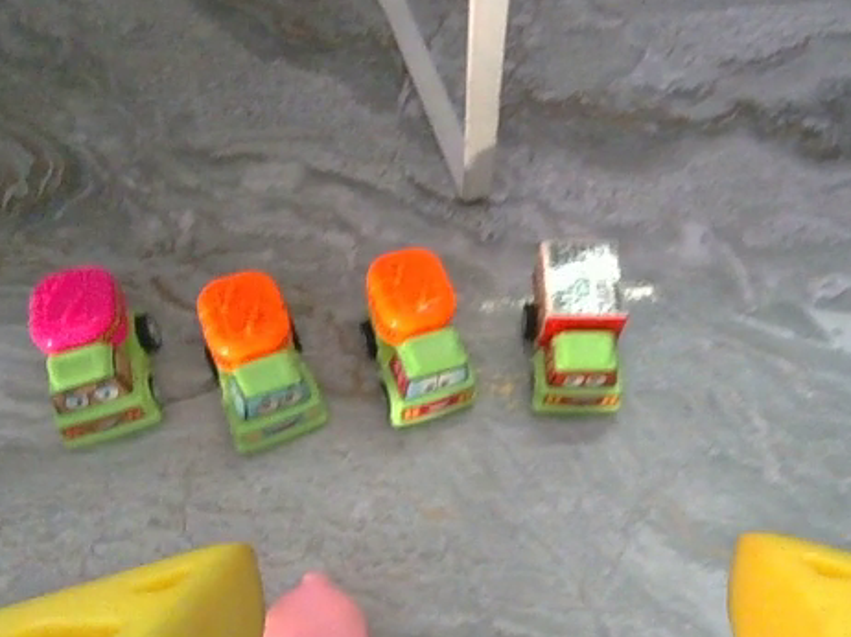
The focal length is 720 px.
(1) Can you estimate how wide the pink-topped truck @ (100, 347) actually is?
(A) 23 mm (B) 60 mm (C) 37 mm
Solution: (C)
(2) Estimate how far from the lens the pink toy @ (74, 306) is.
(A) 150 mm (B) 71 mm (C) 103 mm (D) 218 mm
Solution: (D)
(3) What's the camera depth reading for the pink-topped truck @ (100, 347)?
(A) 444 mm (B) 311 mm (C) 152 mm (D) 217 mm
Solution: (D)
